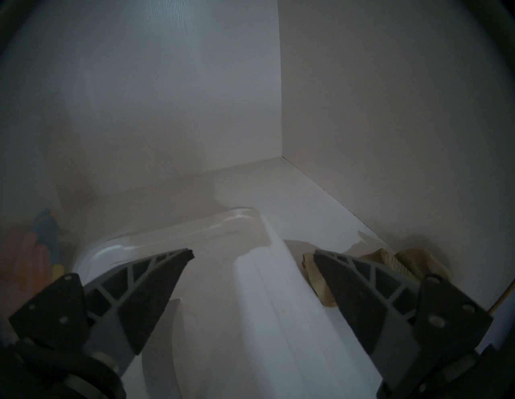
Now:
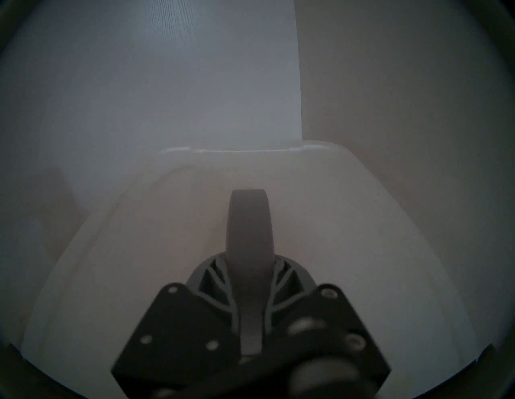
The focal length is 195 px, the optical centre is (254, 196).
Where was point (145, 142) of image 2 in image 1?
[139, 71]
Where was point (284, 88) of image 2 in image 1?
[264, 35]
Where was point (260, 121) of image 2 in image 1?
[242, 62]
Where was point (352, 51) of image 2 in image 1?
out of view
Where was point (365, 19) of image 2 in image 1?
out of view
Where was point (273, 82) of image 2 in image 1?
[255, 29]
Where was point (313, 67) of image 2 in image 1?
[288, 15]
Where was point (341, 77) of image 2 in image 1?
[307, 15]
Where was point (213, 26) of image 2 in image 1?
out of view
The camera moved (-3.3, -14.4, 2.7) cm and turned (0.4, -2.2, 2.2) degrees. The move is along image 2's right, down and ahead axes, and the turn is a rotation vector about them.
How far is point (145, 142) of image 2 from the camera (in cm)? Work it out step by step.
Same point in image 1: (139, 71)
Lens distortion: too large to triangulate
Estimated depth ≈ 33.2 cm
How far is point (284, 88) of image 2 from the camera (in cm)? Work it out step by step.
Same point in image 1: (264, 35)
Lens distortion: too large to triangulate
Estimated depth ≈ 35.8 cm
